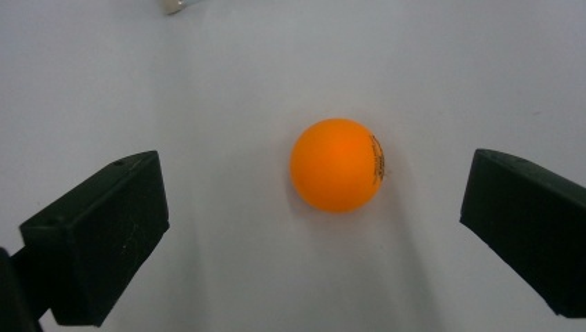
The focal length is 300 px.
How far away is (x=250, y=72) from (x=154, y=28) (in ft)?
0.225

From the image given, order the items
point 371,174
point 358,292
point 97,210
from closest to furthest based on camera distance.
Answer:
point 97,210 → point 371,174 → point 358,292

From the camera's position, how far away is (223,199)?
0.499 feet

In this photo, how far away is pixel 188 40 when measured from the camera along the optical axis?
175 mm

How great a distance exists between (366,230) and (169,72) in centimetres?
13.8

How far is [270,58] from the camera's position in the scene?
0.550 feet

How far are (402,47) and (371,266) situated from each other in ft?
0.378

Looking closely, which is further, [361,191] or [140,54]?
[140,54]

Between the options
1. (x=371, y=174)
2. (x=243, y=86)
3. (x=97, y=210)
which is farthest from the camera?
(x=243, y=86)

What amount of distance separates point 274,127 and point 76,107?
117 millimetres

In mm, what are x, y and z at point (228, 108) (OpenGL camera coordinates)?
(-35, 31, -163)

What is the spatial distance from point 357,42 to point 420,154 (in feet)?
0.231

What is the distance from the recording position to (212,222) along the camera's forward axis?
150 mm

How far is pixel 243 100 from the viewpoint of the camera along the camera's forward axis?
0.537ft

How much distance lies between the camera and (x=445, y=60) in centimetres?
15.8

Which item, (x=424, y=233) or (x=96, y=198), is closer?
(x=96, y=198)

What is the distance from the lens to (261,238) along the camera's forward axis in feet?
0.480

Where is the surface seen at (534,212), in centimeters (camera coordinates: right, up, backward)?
(5.5, -1.1, -6.7)

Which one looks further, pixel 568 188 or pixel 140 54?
pixel 140 54

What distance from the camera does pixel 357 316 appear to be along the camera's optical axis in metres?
0.135

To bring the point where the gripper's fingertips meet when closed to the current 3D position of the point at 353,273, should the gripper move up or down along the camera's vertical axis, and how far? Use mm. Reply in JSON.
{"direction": "down", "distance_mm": 43}

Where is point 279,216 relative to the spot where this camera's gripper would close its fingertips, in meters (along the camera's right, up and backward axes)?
(-0.015, -0.018, -0.035)

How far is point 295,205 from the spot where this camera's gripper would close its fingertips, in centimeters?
3.9

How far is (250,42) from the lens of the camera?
6.74 inches

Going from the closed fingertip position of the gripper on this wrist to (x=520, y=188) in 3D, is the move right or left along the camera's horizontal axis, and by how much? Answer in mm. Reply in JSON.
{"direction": "right", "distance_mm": 45}

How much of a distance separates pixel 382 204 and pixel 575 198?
87 mm

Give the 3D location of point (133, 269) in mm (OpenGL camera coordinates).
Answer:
(-38, -25, -72)
